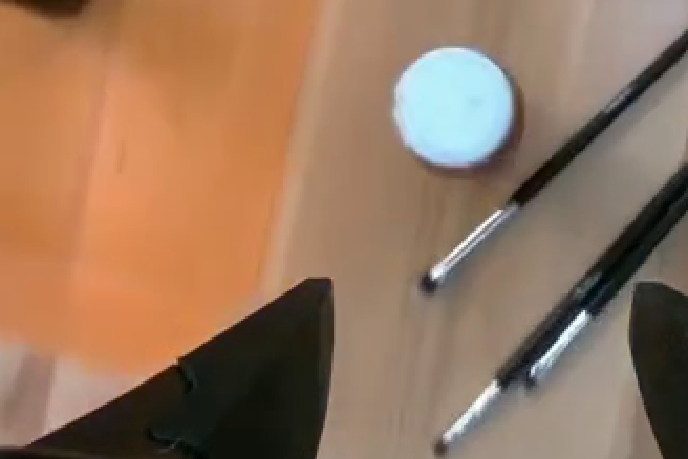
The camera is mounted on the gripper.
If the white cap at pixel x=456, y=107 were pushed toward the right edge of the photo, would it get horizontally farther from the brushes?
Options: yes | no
no

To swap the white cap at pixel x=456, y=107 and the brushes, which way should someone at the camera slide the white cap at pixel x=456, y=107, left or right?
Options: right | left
right

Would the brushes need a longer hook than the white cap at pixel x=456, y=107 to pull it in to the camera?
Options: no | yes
yes

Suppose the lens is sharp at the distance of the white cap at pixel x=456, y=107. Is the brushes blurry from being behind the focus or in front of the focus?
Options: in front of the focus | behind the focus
behind the focus

